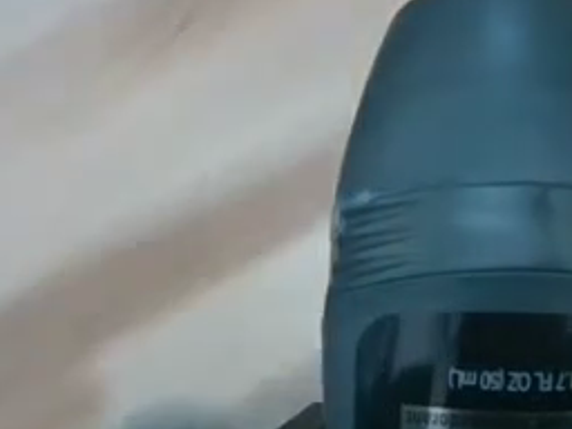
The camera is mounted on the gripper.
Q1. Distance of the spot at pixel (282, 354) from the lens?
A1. 0.286 metres

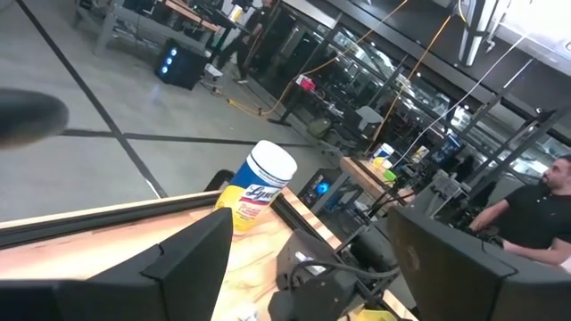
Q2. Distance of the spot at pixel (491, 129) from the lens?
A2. 4.083 metres

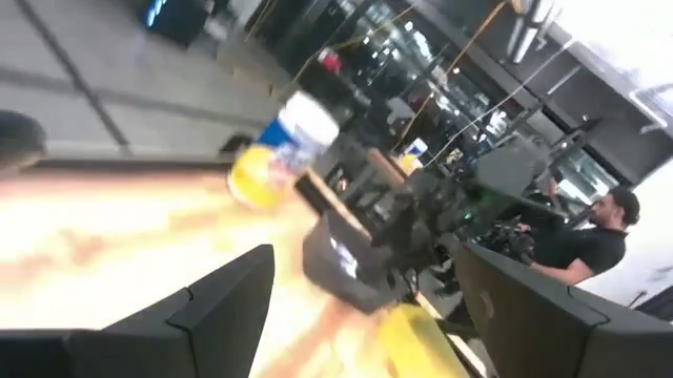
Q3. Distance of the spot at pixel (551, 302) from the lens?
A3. 0.066 metres

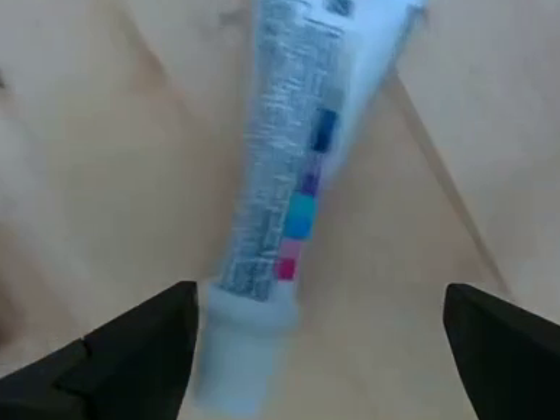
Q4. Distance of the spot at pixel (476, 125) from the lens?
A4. 0.107 metres

